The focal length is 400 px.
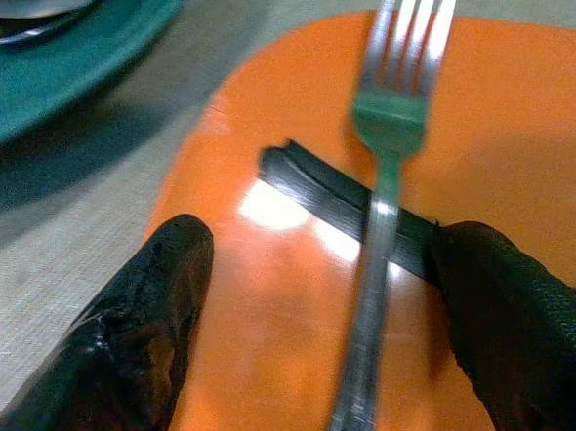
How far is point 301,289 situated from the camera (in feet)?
0.32

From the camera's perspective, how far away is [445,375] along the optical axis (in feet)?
0.30

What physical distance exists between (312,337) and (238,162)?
5.2 cm

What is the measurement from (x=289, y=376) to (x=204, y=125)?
0.07 metres

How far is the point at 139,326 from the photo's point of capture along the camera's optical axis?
63mm

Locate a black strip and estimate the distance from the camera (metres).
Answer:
[326, 203], 0.108 metres

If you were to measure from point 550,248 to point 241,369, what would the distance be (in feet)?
0.27

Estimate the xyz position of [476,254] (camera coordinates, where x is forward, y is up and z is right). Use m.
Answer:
(0.082, -0.008, 0.040)

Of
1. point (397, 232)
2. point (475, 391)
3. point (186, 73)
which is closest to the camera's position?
point (475, 391)

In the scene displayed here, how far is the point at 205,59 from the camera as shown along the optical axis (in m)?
0.14

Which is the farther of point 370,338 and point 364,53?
point 364,53

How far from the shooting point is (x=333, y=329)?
9.2 centimetres

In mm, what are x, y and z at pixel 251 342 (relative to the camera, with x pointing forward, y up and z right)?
(91, -29, -8)

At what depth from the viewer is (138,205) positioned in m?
0.11

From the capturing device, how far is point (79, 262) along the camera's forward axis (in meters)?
0.11

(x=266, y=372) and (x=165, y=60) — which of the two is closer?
(x=266, y=372)

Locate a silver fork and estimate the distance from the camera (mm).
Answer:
[385, 171], 107 mm

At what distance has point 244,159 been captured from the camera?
112mm

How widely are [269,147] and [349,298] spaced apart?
0.157ft
